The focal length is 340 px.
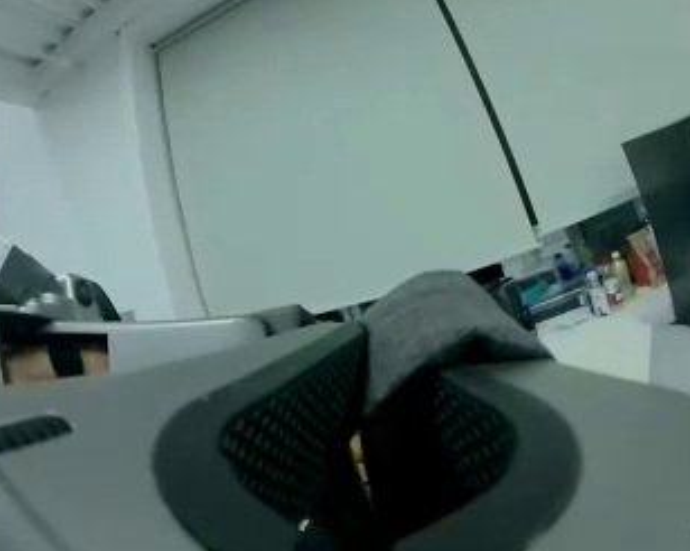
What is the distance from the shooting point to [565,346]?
45.46 inches

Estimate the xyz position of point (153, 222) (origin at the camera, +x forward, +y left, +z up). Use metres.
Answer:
(1.693, 1.020, 0.227)

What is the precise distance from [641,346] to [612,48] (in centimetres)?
126.3

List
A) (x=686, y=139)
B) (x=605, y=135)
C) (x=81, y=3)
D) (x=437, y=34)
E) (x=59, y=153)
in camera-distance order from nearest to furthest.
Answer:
(x=686, y=139)
(x=605, y=135)
(x=437, y=34)
(x=81, y=3)
(x=59, y=153)

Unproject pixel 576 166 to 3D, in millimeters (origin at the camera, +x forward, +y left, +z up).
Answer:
(1202, -991, 402)

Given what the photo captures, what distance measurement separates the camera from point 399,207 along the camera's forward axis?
146.6 centimetres

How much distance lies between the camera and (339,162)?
1.50m

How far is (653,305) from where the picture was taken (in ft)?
3.58

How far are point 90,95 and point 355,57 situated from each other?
1.78 metres

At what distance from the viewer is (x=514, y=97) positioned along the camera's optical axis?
3.959 feet

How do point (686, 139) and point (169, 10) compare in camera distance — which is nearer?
point (686, 139)

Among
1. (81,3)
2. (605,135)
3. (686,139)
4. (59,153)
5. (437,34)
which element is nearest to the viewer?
(686,139)

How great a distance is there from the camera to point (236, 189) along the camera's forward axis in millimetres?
1702

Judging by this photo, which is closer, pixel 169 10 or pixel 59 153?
pixel 169 10

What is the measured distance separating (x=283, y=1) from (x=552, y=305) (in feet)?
6.87

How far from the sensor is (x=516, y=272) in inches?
75.75

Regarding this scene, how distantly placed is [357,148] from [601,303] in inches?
48.93

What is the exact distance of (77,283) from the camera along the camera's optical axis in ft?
0.62

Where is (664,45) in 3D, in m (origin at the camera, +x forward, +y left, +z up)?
(0.920, -1.498, 0.924)

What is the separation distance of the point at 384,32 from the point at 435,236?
1001 millimetres

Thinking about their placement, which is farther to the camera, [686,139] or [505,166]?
[505,166]

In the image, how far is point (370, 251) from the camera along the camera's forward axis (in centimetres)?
155.2

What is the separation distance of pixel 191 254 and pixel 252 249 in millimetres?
413
